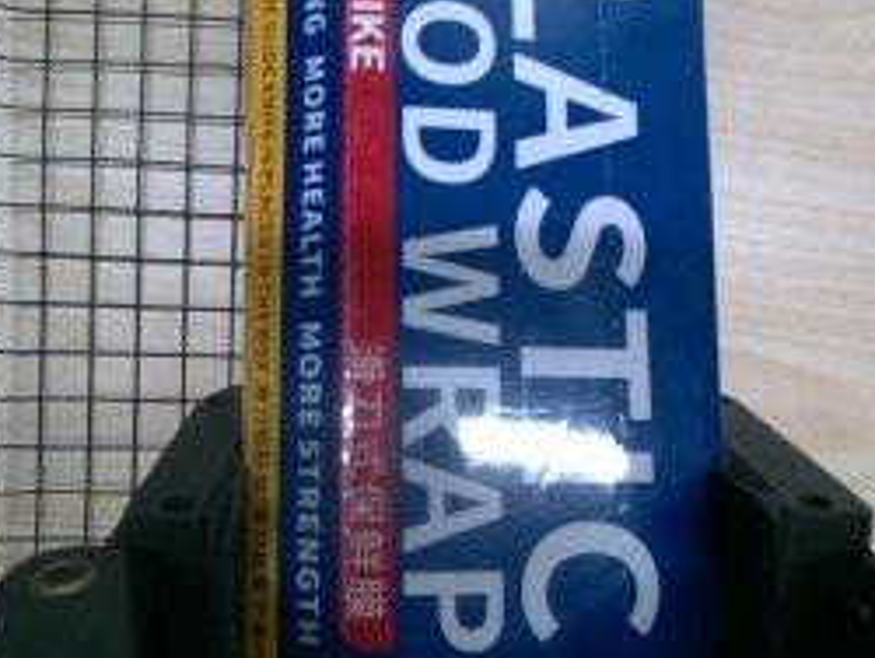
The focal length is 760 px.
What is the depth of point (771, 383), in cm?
22.4
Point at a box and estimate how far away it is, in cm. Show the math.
Location: (484, 379)
Opposite edges: (246, 388), (719, 388)
Apparent size = 719 - 246 = 473 px
Actual size ≈ 5.0 cm
Depth = focal length × actual size / apparent size = 760 × 5.0 / 473 = 8.0 cm
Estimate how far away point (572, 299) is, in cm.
7.9
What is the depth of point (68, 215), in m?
0.21
